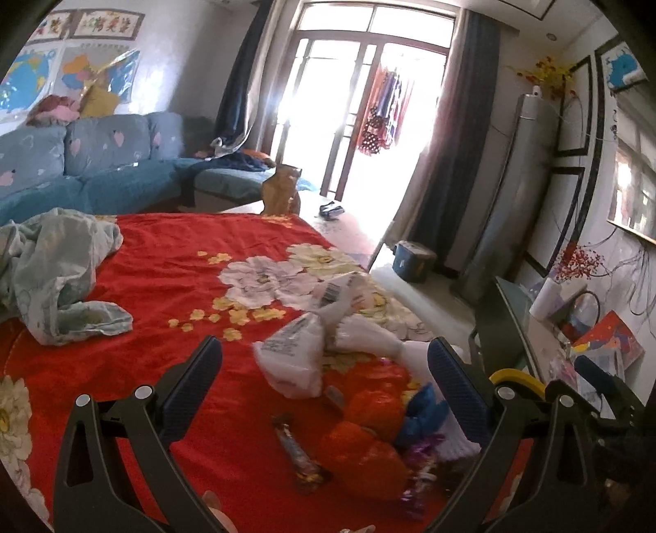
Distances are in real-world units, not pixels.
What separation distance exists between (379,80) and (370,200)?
1403mm

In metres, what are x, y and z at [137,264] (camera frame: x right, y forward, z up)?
(-0.312, 0.330, 0.008)

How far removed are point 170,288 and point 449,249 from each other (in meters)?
2.188

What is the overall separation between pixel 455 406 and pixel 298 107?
293.1 cm

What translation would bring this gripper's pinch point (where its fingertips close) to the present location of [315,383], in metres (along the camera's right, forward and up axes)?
(-0.009, 0.082, -0.069)

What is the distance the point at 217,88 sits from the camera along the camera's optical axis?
7.680 feet

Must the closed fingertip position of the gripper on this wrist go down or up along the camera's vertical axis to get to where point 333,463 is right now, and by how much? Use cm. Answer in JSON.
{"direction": "down", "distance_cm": 11.0}

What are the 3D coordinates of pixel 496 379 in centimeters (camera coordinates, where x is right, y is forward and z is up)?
(34.1, 38.4, -22.0)

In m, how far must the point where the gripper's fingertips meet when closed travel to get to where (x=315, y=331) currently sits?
0.117

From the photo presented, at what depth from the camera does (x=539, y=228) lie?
141.2 cm

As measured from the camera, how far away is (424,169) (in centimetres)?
183.9

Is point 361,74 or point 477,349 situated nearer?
point 477,349

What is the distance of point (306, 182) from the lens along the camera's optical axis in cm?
218.7

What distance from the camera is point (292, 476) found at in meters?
0.151

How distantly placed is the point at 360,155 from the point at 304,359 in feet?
9.776

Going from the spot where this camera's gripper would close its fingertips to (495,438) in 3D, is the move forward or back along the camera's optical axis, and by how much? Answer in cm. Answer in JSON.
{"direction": "back", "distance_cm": 8.8}

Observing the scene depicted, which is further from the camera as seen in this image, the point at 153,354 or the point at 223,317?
the point at 223,317

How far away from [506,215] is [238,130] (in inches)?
101.16

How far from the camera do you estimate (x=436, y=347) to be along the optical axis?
3.82 inches

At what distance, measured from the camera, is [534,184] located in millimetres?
1320

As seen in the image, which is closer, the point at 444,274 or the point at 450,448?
the point at 450,448

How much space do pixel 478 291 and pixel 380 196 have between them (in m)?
1.472

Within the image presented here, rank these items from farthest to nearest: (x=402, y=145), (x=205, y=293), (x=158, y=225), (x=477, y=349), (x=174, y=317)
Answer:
(x=402, y=145) > (x=477, y=349) > (x=158, y=225) > (x=205, y=293) > (x=174, y=317)

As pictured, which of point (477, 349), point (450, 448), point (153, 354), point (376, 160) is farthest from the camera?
point (376, 160)

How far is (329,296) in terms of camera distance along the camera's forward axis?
0.290 meters

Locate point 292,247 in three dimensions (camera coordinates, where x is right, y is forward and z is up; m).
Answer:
(-0.072, 0.536, 0.047)

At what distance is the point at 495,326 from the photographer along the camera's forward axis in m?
1.012
